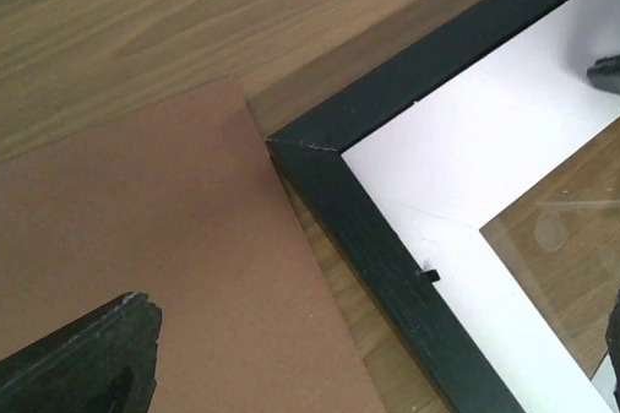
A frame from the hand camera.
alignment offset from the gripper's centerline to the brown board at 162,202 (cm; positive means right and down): [-8.2, 2.5]
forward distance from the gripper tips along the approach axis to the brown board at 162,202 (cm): 8.2
